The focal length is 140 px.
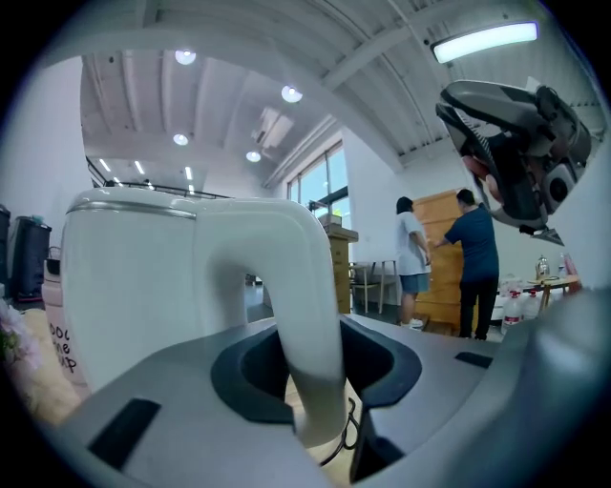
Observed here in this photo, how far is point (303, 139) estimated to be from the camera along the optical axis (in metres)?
4.45

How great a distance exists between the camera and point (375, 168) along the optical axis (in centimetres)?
280.2

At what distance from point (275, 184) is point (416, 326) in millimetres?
7283

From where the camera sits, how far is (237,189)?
6165mm

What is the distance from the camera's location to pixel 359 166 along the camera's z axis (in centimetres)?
315.6

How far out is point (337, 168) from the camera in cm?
410.4

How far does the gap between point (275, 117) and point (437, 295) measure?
19.951ft

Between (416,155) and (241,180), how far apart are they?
6814 millimetres

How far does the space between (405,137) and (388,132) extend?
35.0 cm

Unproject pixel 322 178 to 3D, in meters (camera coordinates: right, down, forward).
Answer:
(0.470, -2.176, 4.585)

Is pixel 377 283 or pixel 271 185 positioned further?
pixel 271 185

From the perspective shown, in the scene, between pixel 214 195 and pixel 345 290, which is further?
pixel 214 195

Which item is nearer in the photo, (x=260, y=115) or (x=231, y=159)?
(x=260, y=115)

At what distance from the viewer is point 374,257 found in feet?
9.02

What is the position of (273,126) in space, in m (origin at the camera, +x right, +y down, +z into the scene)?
(-1.179, -4.005, 4.057)

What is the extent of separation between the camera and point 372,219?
285.2cm

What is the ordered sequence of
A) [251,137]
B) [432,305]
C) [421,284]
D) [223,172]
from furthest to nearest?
1. [223,172]
2. [251,137]
3. [432,305]
4. [421,284]

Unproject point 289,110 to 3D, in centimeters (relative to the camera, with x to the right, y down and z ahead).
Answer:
(-55.9, -406.4, 344.3)

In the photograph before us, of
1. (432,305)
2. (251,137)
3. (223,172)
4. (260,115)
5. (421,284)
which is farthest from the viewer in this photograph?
(223,172)

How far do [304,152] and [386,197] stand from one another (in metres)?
3.77

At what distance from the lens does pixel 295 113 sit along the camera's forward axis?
11.757ft

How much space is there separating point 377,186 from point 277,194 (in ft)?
16.02

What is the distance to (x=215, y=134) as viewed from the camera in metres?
4.46
